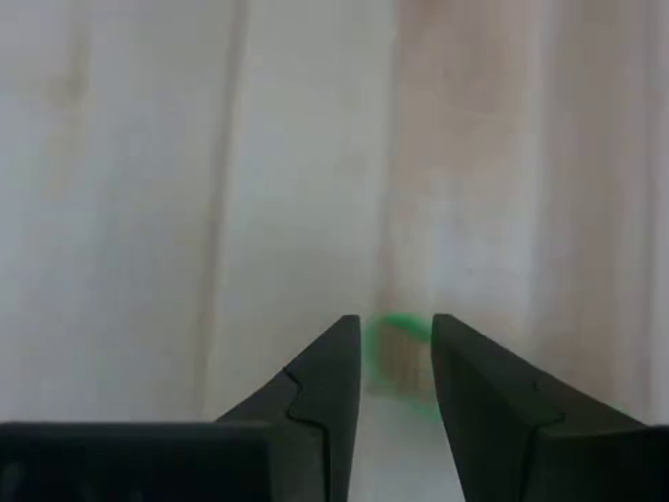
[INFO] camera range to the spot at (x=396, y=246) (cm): 12.6
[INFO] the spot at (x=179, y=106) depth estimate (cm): 13.1
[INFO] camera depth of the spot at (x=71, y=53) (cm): 13.3
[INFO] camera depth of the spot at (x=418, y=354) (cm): 12.3
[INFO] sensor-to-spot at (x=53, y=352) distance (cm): 12.4
